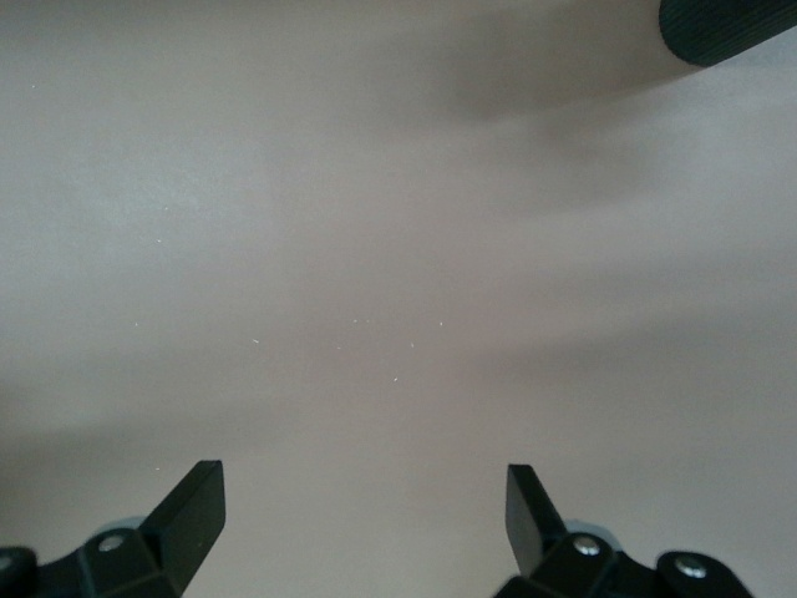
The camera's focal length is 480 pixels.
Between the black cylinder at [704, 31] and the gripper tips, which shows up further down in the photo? the gripper tips
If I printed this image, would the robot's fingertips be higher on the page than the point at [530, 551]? yes
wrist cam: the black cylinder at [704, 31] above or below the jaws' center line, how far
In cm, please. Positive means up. 25.3
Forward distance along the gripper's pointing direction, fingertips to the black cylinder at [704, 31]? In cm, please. 25.7
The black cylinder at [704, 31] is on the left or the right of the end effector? right
